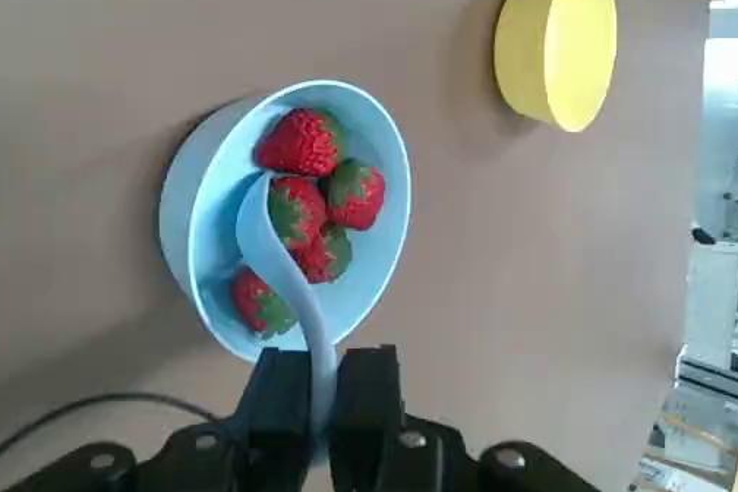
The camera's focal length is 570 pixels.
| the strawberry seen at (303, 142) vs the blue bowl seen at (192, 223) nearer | blue bowl |
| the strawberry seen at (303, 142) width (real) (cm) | 3.3 |
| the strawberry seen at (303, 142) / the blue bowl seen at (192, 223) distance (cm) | 6.6 |
